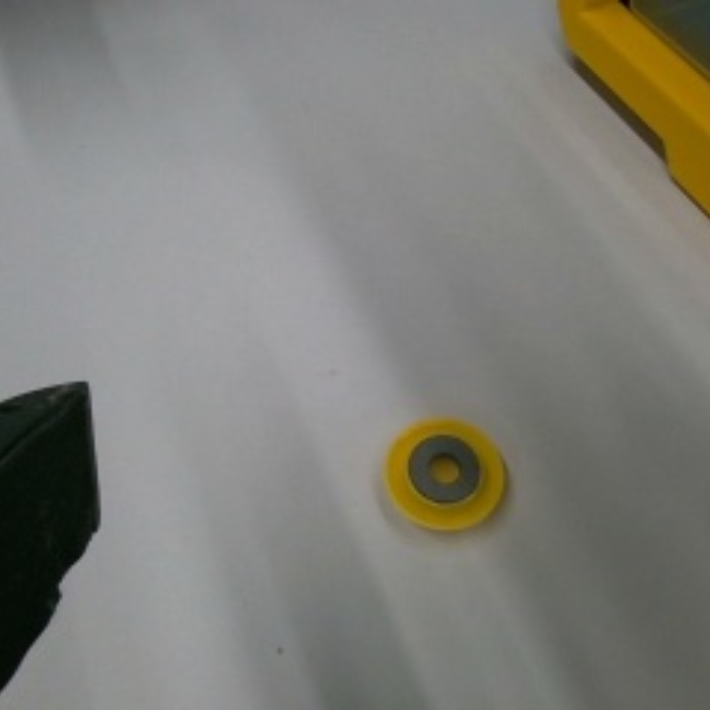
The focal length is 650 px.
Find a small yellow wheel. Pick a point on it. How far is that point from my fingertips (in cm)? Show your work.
Where the fingertips would meet: pixel (396, 392), depth ≈ 11.2 cm
Small yellow wheel: pixel (445, 465), depth ≈ 16.3 cm
Ahead = object depth − fingertip depth = 16.3 − 11.2 = 5.1 cm
Right of the fingertips ≈ 1.7 cm
Down from the fingertips ≈ 2.2 cm
Distance = √(ahead² + right² + down²) = √(5.1² + 1.7² + 2.2²) = 5.8 cm
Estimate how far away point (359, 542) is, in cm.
15.8
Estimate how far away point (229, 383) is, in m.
0.182
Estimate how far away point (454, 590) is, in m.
0.151
